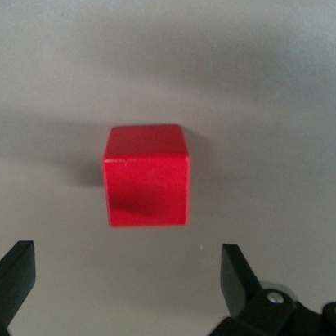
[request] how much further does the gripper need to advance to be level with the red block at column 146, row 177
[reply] 2.3 cm from the fingertips.
